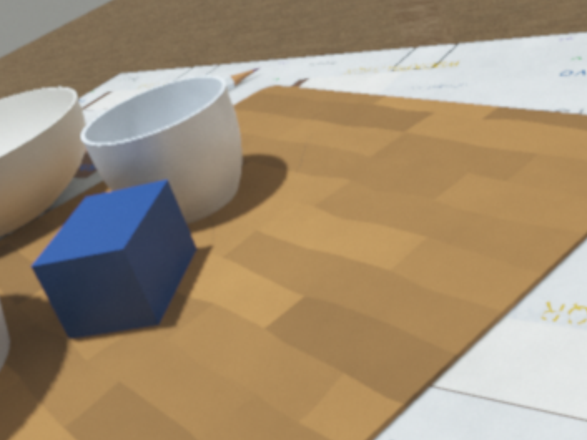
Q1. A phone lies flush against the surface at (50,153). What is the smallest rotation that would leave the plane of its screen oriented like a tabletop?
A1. 81°

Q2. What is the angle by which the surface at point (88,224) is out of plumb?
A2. 90°

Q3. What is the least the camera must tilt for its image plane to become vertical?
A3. 27°

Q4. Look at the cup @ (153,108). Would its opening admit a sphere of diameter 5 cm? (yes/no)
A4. yes

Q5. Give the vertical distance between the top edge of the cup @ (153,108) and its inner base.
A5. 5 cm

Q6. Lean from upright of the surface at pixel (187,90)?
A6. 1°

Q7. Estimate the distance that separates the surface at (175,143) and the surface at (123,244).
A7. 7 cm

